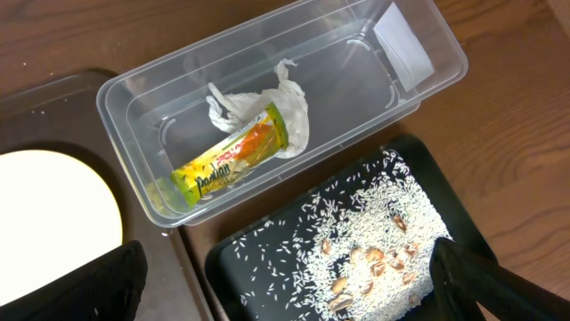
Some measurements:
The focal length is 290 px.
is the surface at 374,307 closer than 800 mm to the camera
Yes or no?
yes
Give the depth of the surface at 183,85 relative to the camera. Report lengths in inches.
roughly 11.7 in
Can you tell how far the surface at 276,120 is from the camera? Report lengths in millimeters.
roughly 298 mm
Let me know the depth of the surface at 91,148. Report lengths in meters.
roughly 0.324 m
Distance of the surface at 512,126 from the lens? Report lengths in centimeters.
roughly 38.4 cm
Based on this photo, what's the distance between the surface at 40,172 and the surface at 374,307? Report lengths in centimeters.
roughly 39.1 cm
